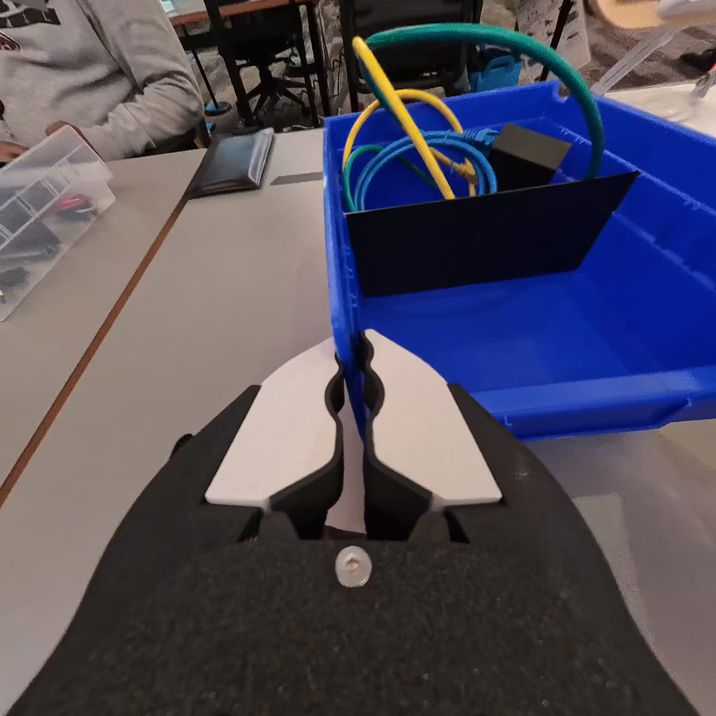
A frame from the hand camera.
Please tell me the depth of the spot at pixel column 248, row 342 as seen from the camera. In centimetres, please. ~27.4 cm
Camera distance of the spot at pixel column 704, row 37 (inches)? ~88.8 in
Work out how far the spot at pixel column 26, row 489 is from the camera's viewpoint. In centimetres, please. ~22.2 cm
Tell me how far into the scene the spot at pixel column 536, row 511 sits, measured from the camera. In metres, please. ~0.061 m
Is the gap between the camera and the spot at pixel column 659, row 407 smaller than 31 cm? yes
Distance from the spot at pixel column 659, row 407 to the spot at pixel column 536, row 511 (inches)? ~4.5 in
